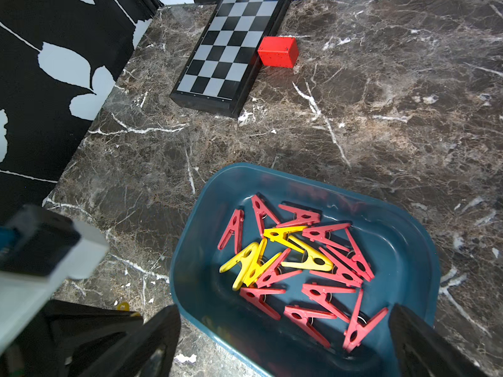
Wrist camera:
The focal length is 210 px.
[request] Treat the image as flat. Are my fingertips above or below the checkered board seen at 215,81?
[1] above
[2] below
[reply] 2
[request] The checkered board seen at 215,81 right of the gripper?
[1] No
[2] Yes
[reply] 1
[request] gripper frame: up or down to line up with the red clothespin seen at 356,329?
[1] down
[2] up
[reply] 1
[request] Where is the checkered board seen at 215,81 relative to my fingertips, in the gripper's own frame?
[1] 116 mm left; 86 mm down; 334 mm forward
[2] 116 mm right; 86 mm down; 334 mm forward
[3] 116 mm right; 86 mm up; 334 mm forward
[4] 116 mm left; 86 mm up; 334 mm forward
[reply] 4
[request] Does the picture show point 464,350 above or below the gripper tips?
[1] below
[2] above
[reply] 1
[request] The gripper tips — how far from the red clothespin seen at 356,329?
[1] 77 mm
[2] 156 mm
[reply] 2
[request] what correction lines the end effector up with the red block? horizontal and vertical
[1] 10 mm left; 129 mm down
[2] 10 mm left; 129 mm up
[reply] 2
